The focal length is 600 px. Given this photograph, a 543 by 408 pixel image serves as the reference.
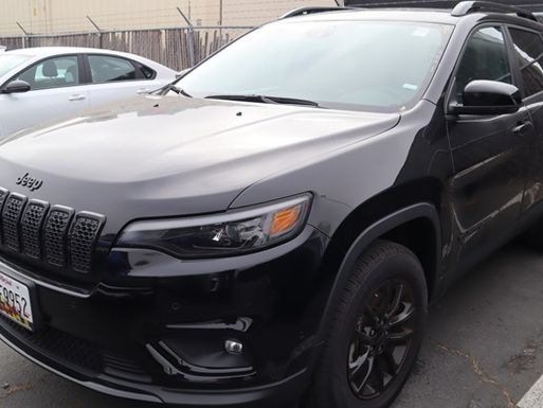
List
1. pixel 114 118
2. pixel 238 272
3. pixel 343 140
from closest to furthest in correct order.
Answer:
pixel 238 272 < pixel 343 140 < pixel 114 118

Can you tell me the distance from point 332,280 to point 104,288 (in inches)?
30.8

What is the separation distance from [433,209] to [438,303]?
138 cm

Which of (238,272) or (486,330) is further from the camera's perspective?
(486,330)

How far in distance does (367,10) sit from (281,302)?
7.64 ft

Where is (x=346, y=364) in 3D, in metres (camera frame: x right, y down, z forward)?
(0.29, 0.62, 2.33)

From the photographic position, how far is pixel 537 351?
336 centimetres

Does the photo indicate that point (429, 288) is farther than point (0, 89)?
No

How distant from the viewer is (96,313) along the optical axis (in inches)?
78.9

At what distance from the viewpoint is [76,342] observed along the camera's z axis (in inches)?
86.2

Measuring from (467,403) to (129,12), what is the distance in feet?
50.7

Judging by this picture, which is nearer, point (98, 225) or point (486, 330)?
point (98, 225)

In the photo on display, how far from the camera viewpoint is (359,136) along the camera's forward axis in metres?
2.47

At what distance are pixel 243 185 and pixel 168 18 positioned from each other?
13753mm

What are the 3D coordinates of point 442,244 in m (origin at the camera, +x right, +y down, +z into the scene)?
(0.80, 0.19, 2.83)

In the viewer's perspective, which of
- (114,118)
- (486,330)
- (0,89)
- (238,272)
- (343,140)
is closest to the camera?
(238,272)

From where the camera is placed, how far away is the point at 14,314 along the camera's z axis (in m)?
2.32

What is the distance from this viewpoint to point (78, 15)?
1869 cm

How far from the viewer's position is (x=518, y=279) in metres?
4.38

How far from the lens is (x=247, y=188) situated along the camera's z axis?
6.66 ft

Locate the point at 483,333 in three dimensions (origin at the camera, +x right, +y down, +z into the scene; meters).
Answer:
(1.23, 0.75, 3.52)

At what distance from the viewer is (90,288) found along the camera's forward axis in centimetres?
202

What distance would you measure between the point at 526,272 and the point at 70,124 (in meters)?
3.43
